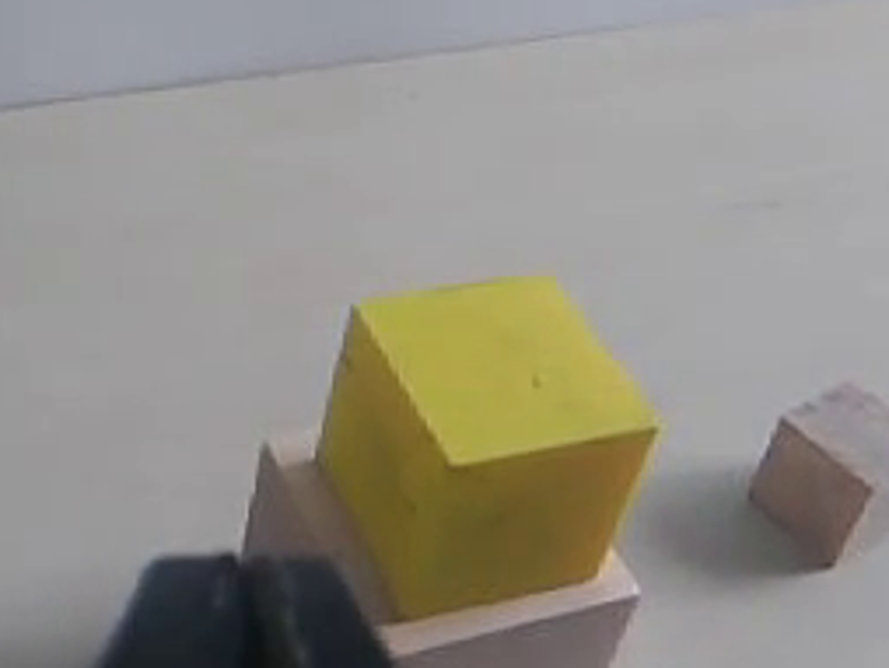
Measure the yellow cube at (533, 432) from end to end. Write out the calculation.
Physical span ≈ 9.1 cm
Edge pixels: (325, 471), (652, 411)
Span in the image = √((652 - 325)² + (471 - 411)²) = 332 px
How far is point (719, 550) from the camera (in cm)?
58.8
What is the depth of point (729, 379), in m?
0.66
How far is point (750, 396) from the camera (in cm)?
65.2
